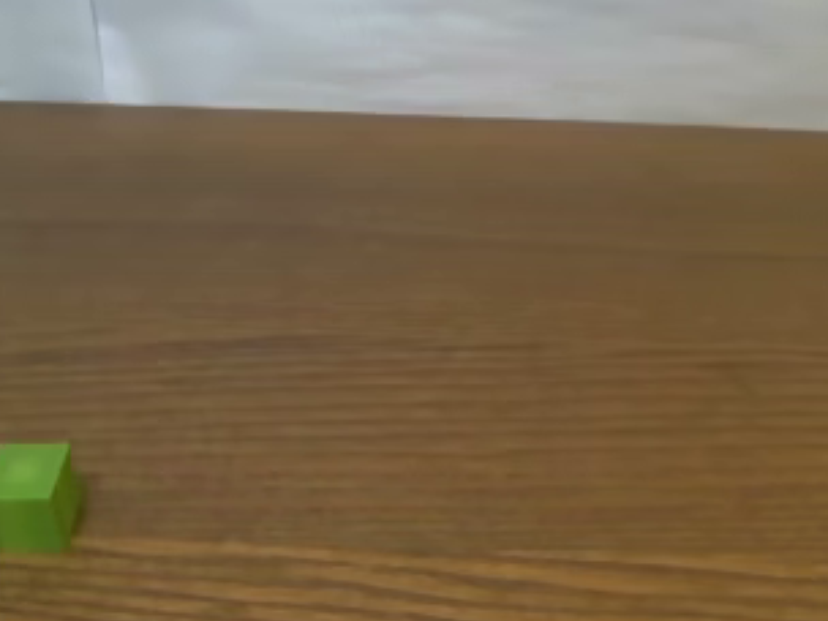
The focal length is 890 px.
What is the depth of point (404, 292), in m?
0.447
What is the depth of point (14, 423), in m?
0.361
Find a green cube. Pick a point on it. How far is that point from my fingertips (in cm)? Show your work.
Where the fingertips would meet: pixel (418, 547), depth ≈ 9.9 cm
Green cube: pixel (28, 483), depth ≈ 30.3 cm
Ahead = object depth − fingertip depth = 30.3 − 9.9 = 20.4 cm
Right of the fingertips ≈ -13.2 cm
Down from the fingertips ≈ 4.1 cm
Total distance = √(ahead² + right² + down²) = √(20.4² + (-13.2)² + 4.1²) = 24.6 cm
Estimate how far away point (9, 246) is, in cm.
47.4
